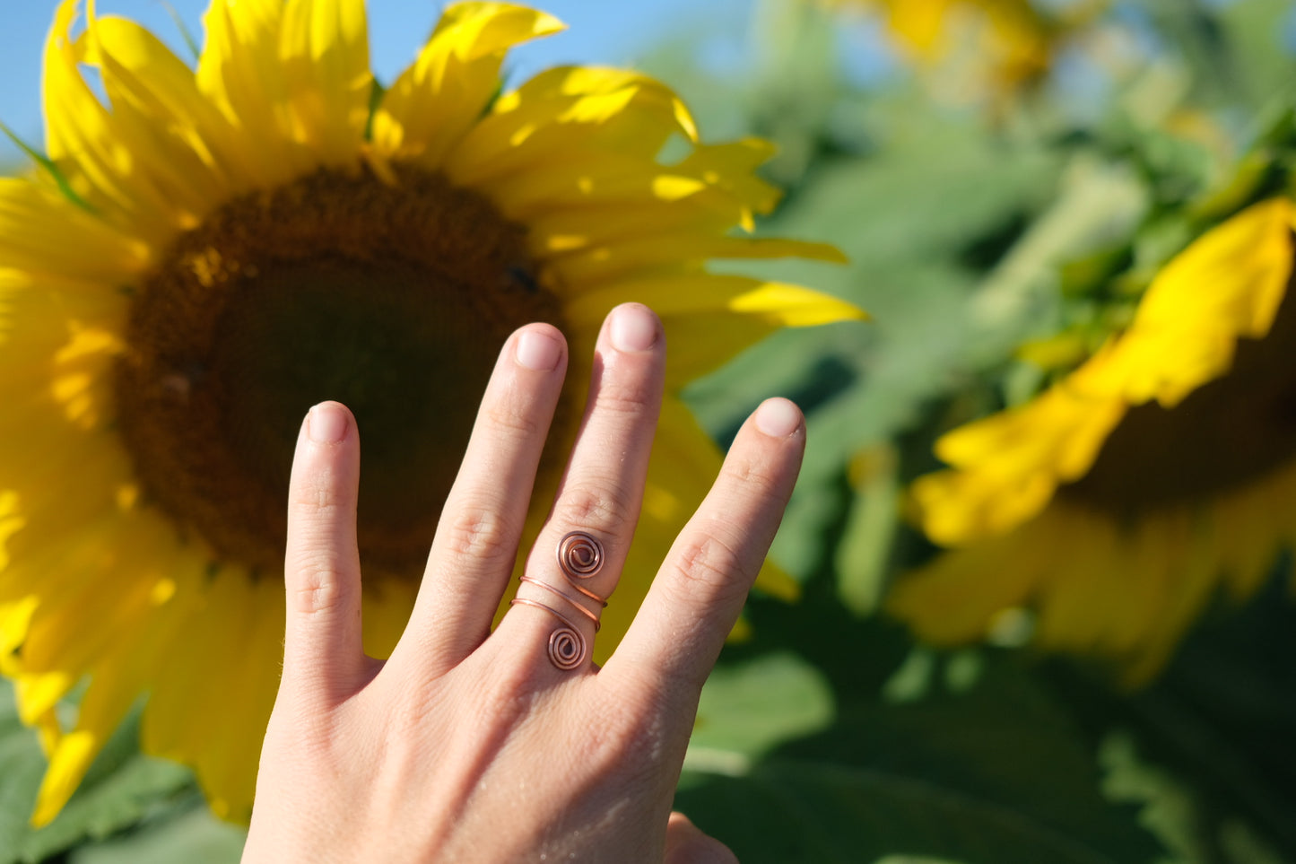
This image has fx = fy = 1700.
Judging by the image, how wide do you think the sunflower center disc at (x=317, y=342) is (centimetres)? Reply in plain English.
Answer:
For the sunflower center disc at (x=317, y=342), the width is 13 cm.
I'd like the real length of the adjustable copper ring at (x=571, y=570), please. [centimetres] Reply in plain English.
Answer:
Physically, the adjustable copper ring at (x=571, y=570) is about 3 cm in length.
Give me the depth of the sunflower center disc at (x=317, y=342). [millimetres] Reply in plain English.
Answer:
From where the picture was taken, the sunflower center disc at (x=317, y=342) is about 504 mm away.
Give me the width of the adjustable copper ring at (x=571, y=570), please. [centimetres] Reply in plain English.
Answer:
Width-wise, the adjustable copper ring at (x=571, y=570) comes in at 2 cm.
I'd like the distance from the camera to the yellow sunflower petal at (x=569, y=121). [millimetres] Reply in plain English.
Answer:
The yellow sunflower petal at (x=569, y=121) has a depth from the camera of 451 mm.
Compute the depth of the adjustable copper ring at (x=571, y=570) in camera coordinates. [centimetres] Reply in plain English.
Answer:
From the lens, the adjustable copper ring at (x=571, y=570) is about 40 cm away.
